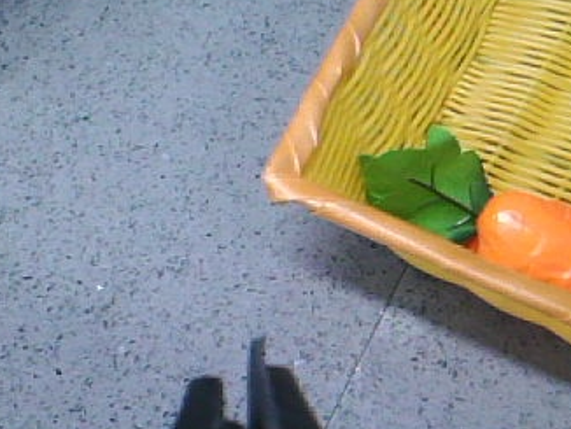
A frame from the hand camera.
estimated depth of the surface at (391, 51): 37 cm.
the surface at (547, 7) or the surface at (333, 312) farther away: The surface at (547, 7).
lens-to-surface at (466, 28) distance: 42 cm.
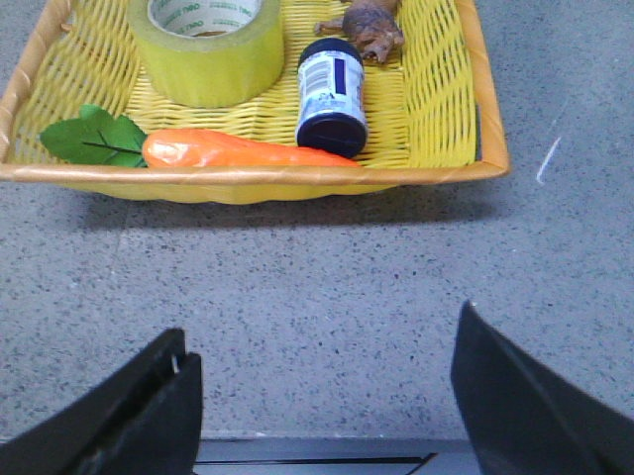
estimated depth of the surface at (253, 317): 29 cm.
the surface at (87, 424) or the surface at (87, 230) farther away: The surface at (87, 230).
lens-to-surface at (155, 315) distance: 29 cm.
